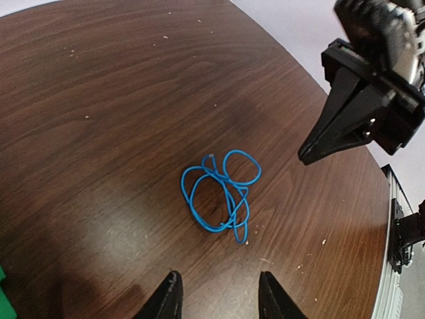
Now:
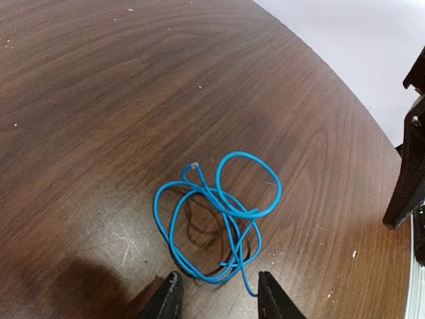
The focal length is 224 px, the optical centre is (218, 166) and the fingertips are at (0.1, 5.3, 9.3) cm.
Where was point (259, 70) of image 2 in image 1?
[261, 93]
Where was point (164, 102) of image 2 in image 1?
[190, 114]
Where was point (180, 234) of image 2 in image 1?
[196, 201]
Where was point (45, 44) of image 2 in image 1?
[103, 58]
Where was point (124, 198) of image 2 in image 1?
[162, 173]
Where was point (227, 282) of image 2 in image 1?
[224, 235]
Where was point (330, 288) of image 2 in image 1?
[300, 261]
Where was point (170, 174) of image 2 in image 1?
[193, 162]
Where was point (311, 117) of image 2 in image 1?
[298, 135]
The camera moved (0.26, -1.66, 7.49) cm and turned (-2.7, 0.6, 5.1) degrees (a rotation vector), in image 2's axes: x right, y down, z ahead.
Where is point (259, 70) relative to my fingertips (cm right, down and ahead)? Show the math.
Match in image 1: (261, 93)
Lens distortion: small
With the camera's turn undone = (261, 93) rotated by (2.7, -0.6, -5.1) degrees = (252, 78)
Disparity in y = 78 - 70 = 8 px, too small to triangulate
Depth by eye ≈ 24.8 cm
Right of the camera ≈ 4.9 cm
Down from the camera ≈ -11.5 cm
Offset = (right, down, depth) - fingertips = (4.9, -11.5, 24.8) - (0.1, 5.3, 9.3) = (4.8, -16.8, 15.5) cm
Is that point where the fingertips would close? no
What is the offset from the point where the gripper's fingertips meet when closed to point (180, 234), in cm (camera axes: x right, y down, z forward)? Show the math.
Match in image 1: (196, 201)
Lens distortion: small
With the camera's turn undone = (196, 201) rotated by (2.7, -0.6, -5.1) degrees = (196, 192)
Disparity in y = 192 - 234 = -42 px
Pixels from centre = 192 - 166 = 26 px
Depth = (focal length · move down - pixels from centre · move ahead) / disparity = (224 · (-1.66) - 26 · 7.49) / (-42) = (-371.84 - 194.74) / (-42) = -566.58 / (-42) = 13.5 cm
Right of the camera ≈ -2.3 cm
Down from the camera ≈ 4.3 cm
Offset = (right, down, depth) - fingertips = (-2.3, 4.3, 13.5) - (0.1, 5.3, 9.3) = (-2.4, -1.0, 4.2) cm
Is that point where the fingertips would close? no
